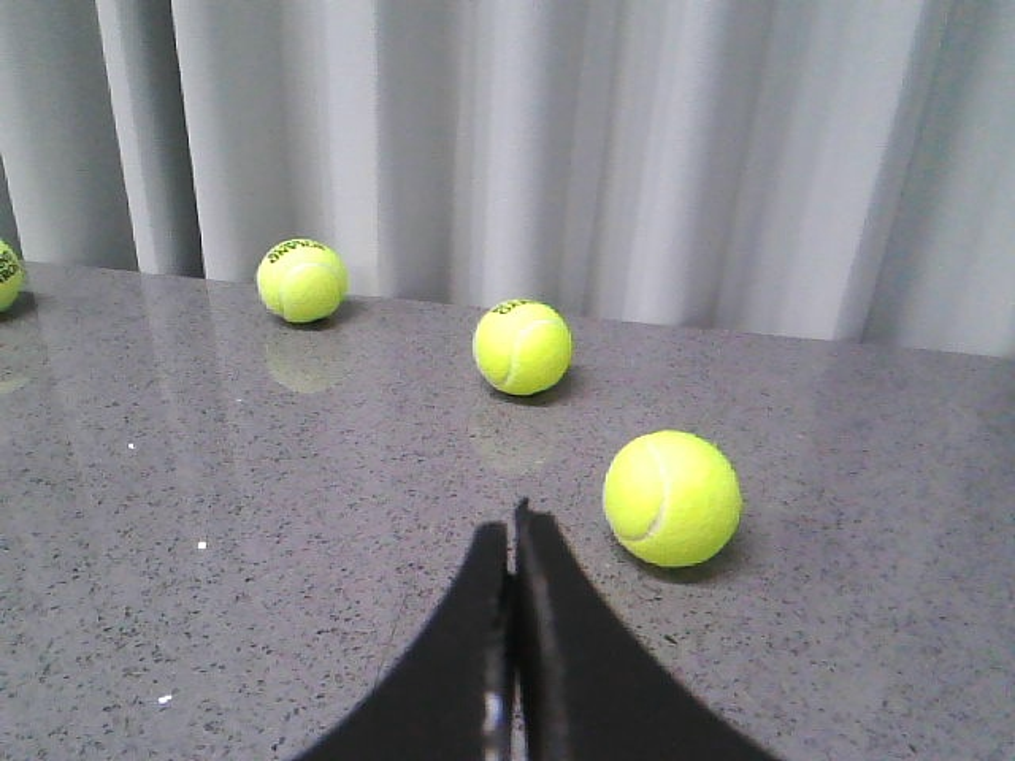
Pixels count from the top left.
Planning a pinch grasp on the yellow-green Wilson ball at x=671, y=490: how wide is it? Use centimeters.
Approx. 6.5 centimeters.
